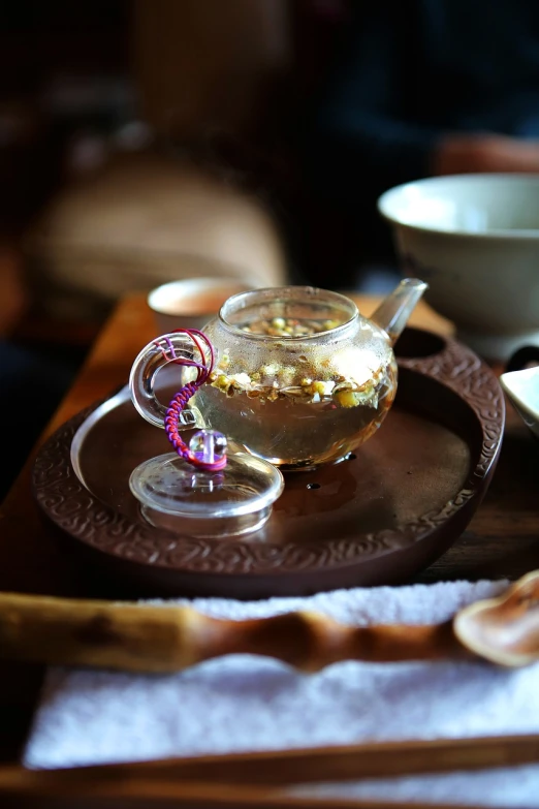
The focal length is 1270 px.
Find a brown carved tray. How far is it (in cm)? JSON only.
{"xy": [310, 510], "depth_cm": 68.0}
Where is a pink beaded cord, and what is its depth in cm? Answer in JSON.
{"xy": [187, 395], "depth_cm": 70.2}
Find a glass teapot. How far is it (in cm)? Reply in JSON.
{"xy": [287, 373], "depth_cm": 69.2}
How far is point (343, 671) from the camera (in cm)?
59.7
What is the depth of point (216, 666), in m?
0.60
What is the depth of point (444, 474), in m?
0.72
